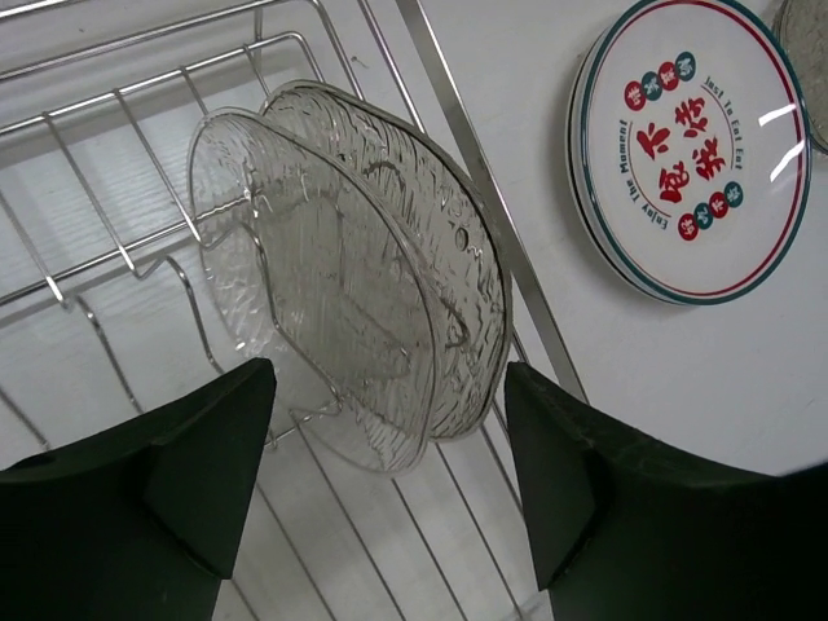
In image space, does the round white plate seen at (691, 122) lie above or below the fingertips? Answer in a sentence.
In the frame, the round white plate seen at (691, 122) is above the fingertips.
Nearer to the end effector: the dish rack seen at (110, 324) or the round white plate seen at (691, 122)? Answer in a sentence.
Looking at the round white plate seen at (691, 122) and the dish rack seen at (110, 324), the one closer to the robot's fingers is the dish rack.
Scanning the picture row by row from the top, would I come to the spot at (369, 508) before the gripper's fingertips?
No.
